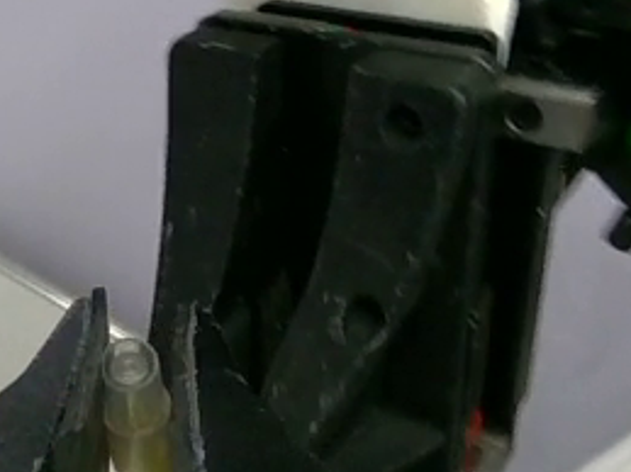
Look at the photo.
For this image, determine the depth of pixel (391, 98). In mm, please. 160 mm
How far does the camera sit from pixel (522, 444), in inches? 33.4 in
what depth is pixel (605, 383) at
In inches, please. 31.7 in
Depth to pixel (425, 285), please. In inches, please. 6.8 in
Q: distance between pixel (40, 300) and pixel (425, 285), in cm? 67.0 cm
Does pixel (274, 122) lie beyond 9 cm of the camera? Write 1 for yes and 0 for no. 1
